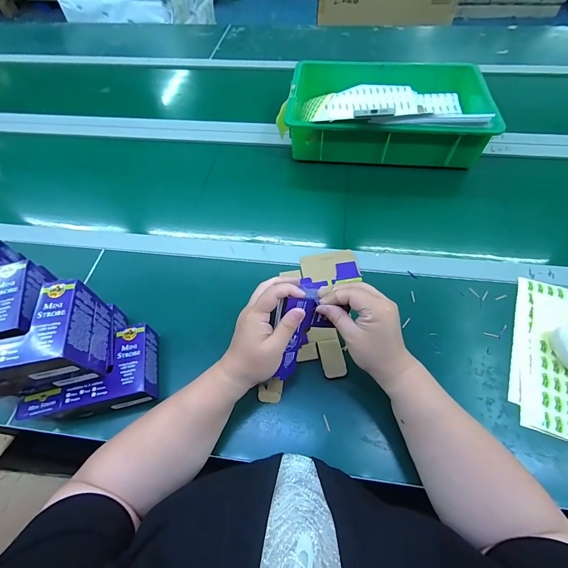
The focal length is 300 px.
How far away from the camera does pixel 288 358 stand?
1.225 feet

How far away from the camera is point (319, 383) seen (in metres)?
0.414

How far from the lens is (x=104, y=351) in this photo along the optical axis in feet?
1.307

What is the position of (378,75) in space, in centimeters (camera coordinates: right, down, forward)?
(22.5, -49.9, 72.6)

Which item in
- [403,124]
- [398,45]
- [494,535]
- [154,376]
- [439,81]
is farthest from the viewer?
[398,45]

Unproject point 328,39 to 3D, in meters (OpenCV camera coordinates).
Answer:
(0.151, -0.828, 1.031)

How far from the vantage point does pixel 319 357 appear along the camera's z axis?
43.2 cm

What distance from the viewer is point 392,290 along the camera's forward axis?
490 millimetres

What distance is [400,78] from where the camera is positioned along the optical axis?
0.726 metres

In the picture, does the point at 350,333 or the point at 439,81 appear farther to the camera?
the point at 439,81

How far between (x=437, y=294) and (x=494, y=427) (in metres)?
0.192

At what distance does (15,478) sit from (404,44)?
152.7 centimetres

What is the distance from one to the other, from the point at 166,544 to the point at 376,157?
0.680 m

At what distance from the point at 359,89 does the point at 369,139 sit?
8.41 inches

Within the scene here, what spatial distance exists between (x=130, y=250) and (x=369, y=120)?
1.686 feet

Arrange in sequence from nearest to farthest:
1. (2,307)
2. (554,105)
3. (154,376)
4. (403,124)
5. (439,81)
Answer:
1. (2,307)
2. (154,376)
3. (403,124)
4. (439,81)
5. (554,105)

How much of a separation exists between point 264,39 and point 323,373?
1.143 metres

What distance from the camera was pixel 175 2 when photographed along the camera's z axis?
1.476 meters

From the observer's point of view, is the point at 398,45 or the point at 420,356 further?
the point at 398,45

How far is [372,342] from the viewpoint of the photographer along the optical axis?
0.331 meters

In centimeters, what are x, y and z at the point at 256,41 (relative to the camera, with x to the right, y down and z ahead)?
(-9.3, -83.1, 104.1)

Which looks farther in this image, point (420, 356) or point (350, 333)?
point (420, 356)

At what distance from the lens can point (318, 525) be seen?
0.270 meters
